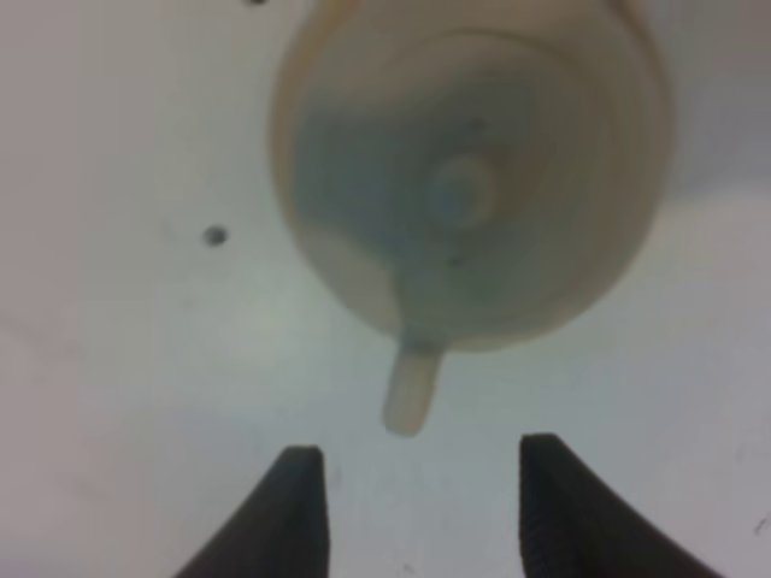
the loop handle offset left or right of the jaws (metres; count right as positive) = 0.008
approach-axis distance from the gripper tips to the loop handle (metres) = 0.105
